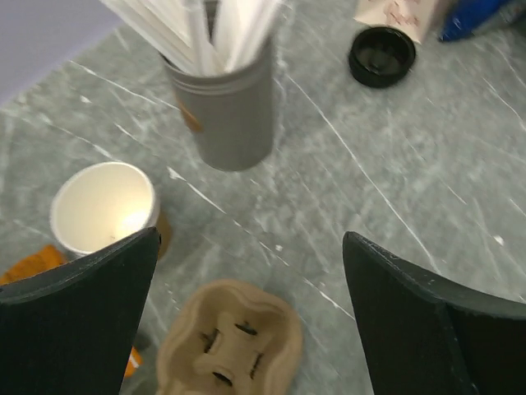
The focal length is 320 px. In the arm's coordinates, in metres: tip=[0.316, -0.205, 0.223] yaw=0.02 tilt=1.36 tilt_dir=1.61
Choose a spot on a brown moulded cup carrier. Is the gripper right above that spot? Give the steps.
Brown moulded cup carrier: at (234, 341)
Going straight down, the gripper lands at: (265, 297)
Offset right in the picture ≈ -0.030 m
Offset up in the picture ≈ -0.031 m
Picture right, in the arm's axes = (cos(yaw), sin(yaw)) = (cos(0.02), sin(0.02)) = (1.000, 0.020)
Picture up, in the arm's axes = (-sin(yaw), cos(yaw)) = (-0.020, 1.000)
Move = offset right × picture right + offset up × picture up = -0.030 × (1.000, 0.020) + (-0.031) × (-0.020, 1.000) = (-0.029, -0.032) m
Target = tip + move = (0.316, -0.205) + (-0.029, -0.032) = (0.287, -0.237) m
Length of the move = √((-0.029)² + (-0.032)²) = 0.043 m
Lined up (within 0.02 m)? 0.043 ≥ 0.02, so no
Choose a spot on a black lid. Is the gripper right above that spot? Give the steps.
Black lid: at (382, 53)
Going straight down, the gripper lands at: (265, 297)
Offset right in the picture ≈ 0.162 m
Offset up in the picture ≈ 0.344 m
Picture right, in the arm's axes = (cos(yaw), sin(yaw)) = (cos(0.02), sin(0.02)) = (1.000, 0.020)
Picture up, in the arm's axes = (-sin(yaw), cos(yaw)) = (-0.020, 1.000)
Move = offset right × picture right + offset up × picture up = 0.162 × (1.000, 0.020) + 0.344 × (-0.020, 1.000) = (0.155, 0.347) m
Target = tip + move = (0.316, -0.205) + (0.155, 0.347) = (0.471, 0.142) m
Length of the move = √(0.155² + 0.347²) = 0.380 m
Lined up (within 0.02 m)? 0.380 ≥ 0.02, so no
